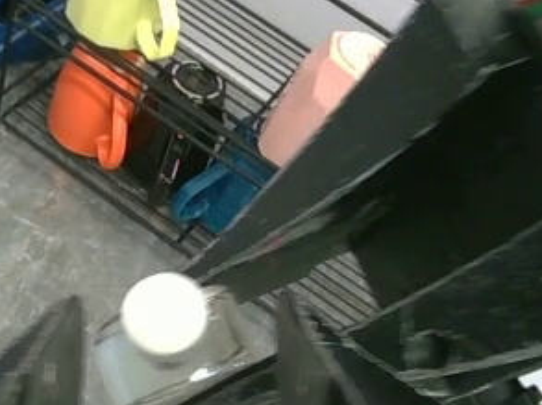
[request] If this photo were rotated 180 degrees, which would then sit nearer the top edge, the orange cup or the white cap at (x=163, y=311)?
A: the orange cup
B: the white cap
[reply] B: the white cap
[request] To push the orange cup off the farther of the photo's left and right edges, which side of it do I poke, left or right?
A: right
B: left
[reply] B: left
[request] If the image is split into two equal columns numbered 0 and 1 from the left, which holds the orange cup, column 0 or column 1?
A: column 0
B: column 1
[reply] A: column 0
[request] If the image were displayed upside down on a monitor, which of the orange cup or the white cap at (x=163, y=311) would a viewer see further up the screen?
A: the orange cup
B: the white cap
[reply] B: the white cap
